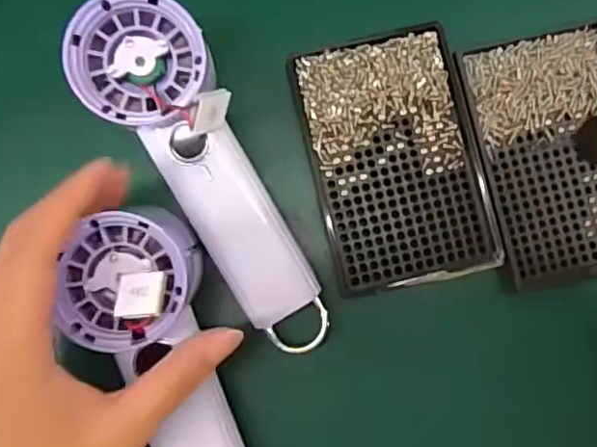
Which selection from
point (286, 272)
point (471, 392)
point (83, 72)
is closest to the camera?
point (83, 72)

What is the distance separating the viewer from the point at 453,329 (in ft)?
1.737

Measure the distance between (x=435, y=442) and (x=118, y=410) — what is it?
345mm

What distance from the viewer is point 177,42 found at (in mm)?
294

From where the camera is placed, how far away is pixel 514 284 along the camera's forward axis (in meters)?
0.313

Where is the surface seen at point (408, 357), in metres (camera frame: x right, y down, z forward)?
(0.099, 0.120, 0.534)

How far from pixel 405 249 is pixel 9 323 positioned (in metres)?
0.190

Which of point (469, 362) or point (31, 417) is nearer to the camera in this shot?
point (31, 417)

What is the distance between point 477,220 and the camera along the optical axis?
1.064 ft

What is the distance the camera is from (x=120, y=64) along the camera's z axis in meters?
0.293

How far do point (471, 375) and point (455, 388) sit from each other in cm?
1.8

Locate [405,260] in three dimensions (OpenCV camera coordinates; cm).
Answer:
(5.9, 2.0, 32.5)

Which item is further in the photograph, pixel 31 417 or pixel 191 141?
pixel 191 141

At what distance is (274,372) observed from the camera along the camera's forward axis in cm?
52.0

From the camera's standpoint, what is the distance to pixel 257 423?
0.510 metres

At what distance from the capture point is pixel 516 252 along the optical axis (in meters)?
0.323

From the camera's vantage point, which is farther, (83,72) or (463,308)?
(463,308)

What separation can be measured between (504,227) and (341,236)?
90mm

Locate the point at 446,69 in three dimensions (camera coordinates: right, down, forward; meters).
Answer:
(0.082, -0.085, 0.323)

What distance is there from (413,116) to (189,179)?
12.5 centimetres

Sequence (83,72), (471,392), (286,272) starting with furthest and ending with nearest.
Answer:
(471,392)
(286,272)
(83,72)

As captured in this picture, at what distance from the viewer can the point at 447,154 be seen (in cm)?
32.5

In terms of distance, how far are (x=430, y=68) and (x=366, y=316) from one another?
26.9 cm
